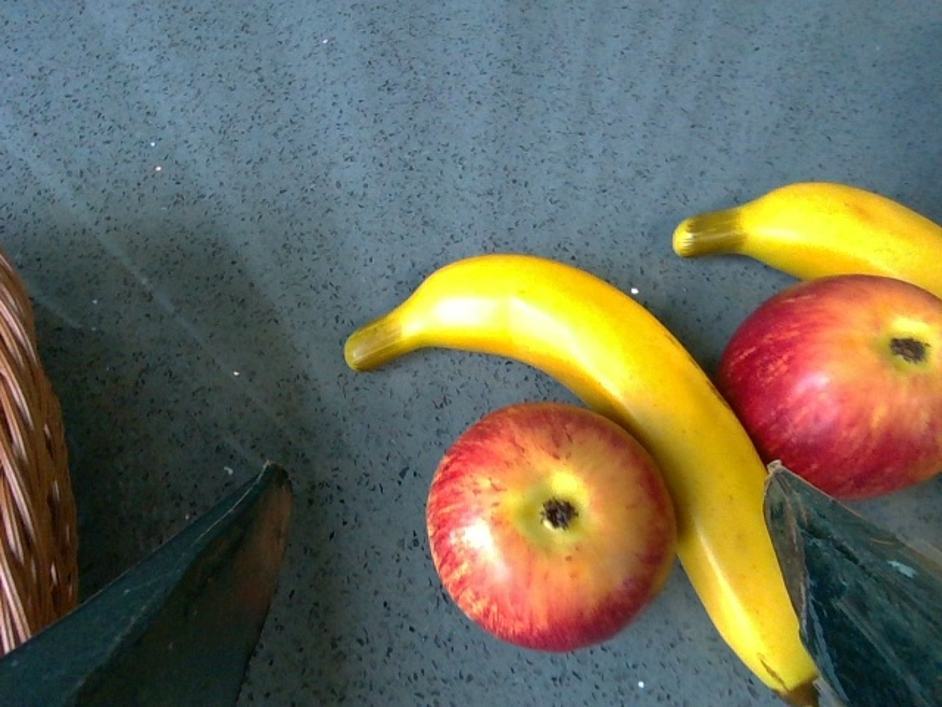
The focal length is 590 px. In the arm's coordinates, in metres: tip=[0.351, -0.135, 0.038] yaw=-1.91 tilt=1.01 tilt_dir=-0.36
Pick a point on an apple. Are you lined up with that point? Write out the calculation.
Apple: pixel (551, 508)
Where the gripper would land, going straight down: (493, 544)
Offset right in the image ≈ 0.015 m
Offset up in the image ≈ 0.008 m
Image right, in the arm's axes = (cos(yaw), sin(yaw)) = (cos(-1.91), sin(-1.91)) = (-0.333, -0.943)
Image up, in the arm's axes = (-sin(yaw), cos(yaw)) = (0.943, -0.333)
Move = offset right · image right + offset up · image up = 0.015 · (-0.333, -0.943) + 0.008 · (0.943, -0.333) = (0.003, -0.017) m
New position = tip + move = (0.351, -0.135) + (0.003, -0.017) = (0.354, -0.152) m
Length of the move = √(0.003² + (-0.017)²) = 0.017 m
Lined up (within 0.02 m)? 0.017 < 0.02, so yes
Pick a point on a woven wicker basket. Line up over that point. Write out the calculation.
Woven wicker basket: pixel (37, 501)
Where the gripper would land, going straight down: (493, 544)
Offset right in the image ≈ -0.115 m
Offset up in the image ≈ 0.006 m
Image right, in the arm's axes = (cos(yaw), sin(yaw)) = (cos(-1.91), sin(-1.91)) = (-0.333, -0.943)
Image up, in the arm's axes = (-sin(yaw), cos(yaw)) = (0.943, -0.333)
Move = offset right · image right + offset up · image up = -0.115 · (-0.333, -0.943) + 0.006 · (0.943, -0.333) = (0.044, 0.106) m
New position = tip + move = (0.351, -0.135) + (0.044, 0.106) = (0.395, -0.029) m
Length of the move = √(0.044² + 0.106²) = 0.115 m
Lined up to begin with (within 0.02 m)? 0.115 ≥ 0.02, so no
